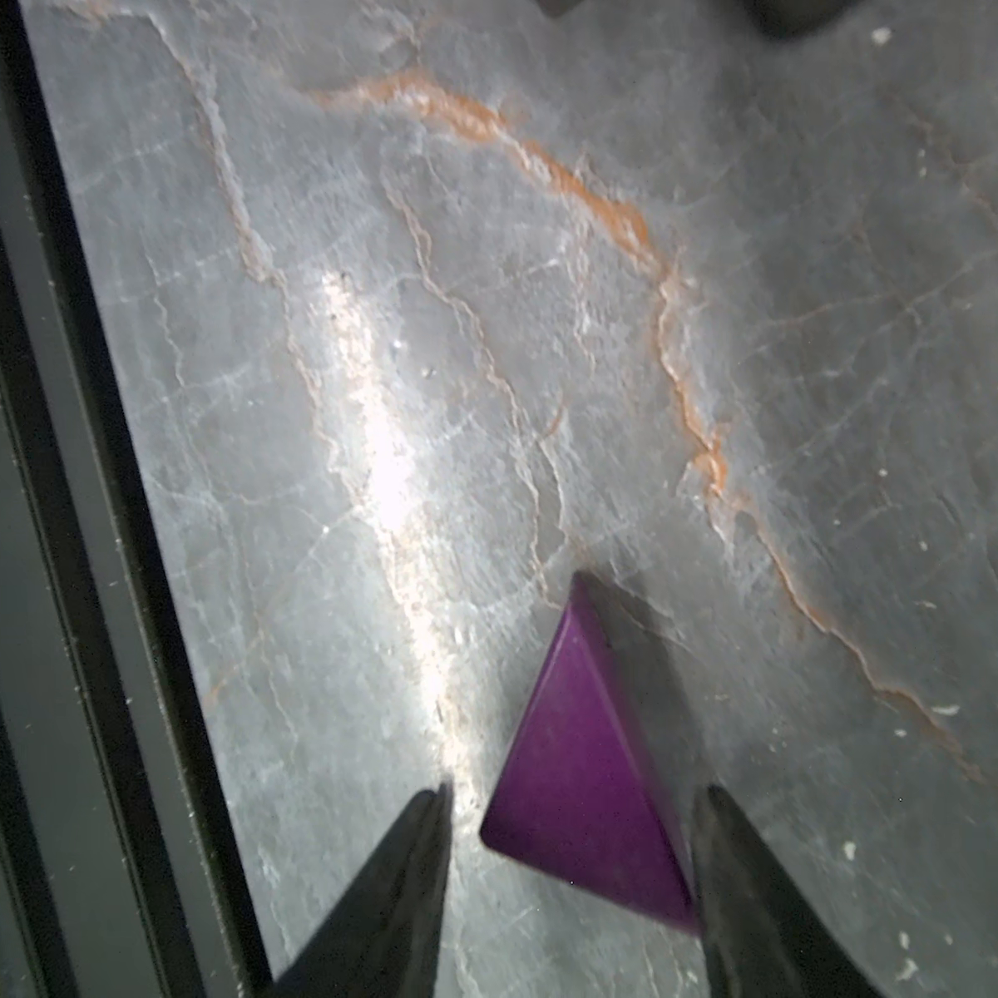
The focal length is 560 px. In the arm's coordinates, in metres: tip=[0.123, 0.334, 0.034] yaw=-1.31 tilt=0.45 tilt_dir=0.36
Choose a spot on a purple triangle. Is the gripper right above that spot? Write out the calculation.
Purple triangle: at (579, 778)
Going straight down, the gripper lands at: (573, 809)
Gap right in the picture ≈ 0.000 m
Gap up in the picture ≈ 0.005 m
Picture right, in the arm's axes = (cos(yaw), sin(yaw)) = (cos(-1.31), sin(-1.31)) = (0.258, -0.966)
Picture up, in the arm's axes = (-sin(yaw), cos(yaw)) = (0.966, 0.258)
Move = gap right × picture right + gap up × picture up = 0.000 × (0.258, -0.966) + 0.005 × (0.966, 0.258) = (0.005, 0.001) m
Target = tip + move = (0.123, 0.334) + (0.005, 0.001) = (0.128, 0.335) m
Distance to move = √(0.005² + 0.001²) = 0.005 m
Lined up (within 0.02 m)? 0.005 < 0.02, so yes
